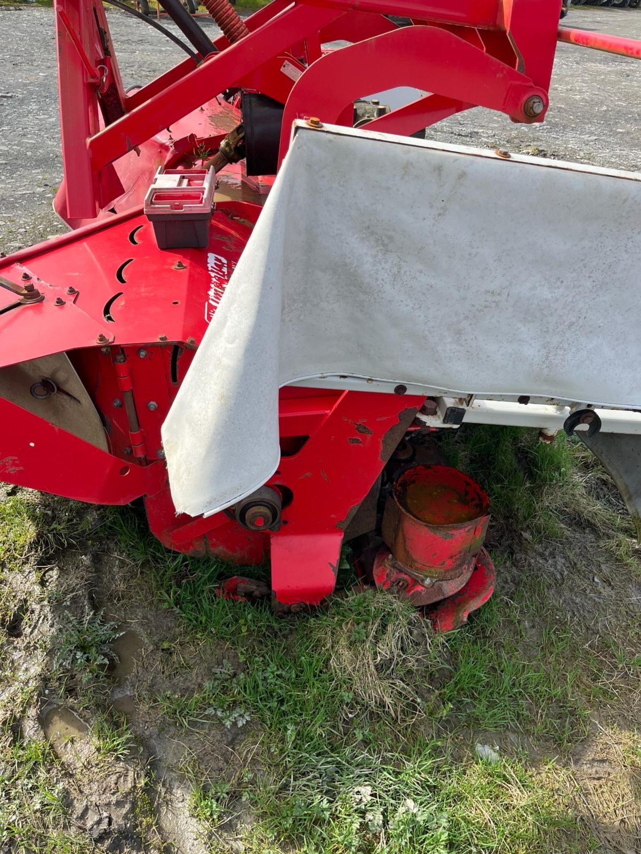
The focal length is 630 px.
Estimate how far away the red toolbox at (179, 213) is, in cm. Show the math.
Edge pixels: (179, 170), (179, 248)
Actual size ≈ 25.1 cm
Apparent size = 248 - 170 = 78 px
Distance from the camera = focal length * actual size / apparent size = 630 * 25.1 / 78 = 202.7 cm
